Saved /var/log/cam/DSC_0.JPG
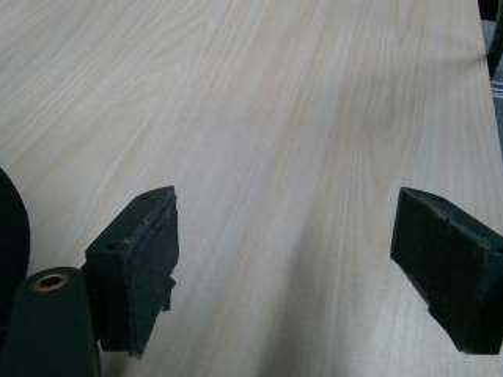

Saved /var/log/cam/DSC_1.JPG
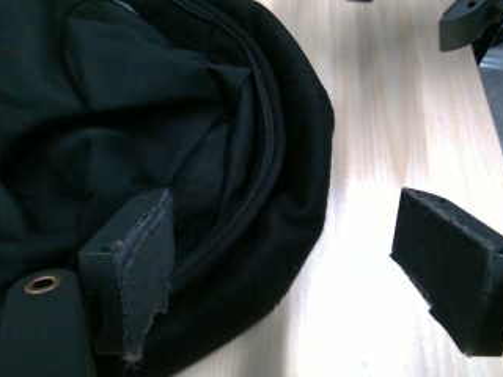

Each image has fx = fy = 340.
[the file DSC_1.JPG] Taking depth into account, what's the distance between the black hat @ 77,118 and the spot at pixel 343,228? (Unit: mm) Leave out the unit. 146
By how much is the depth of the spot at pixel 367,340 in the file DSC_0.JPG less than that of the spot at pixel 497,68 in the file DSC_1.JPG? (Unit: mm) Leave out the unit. 1009
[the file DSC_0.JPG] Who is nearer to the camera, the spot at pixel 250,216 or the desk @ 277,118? spot at pixel 250,216
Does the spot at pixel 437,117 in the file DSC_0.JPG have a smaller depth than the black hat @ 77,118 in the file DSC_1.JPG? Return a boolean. false
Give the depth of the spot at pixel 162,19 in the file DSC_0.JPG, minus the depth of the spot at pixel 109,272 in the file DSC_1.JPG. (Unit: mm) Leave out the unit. 248
